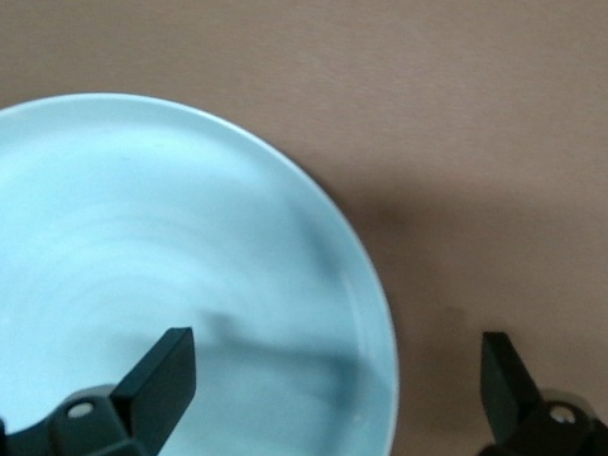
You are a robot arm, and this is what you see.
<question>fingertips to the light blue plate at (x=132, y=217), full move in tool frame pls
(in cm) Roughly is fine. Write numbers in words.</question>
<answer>left: seven centimetres / up: four centimetres / forward: one centimetre</answer>
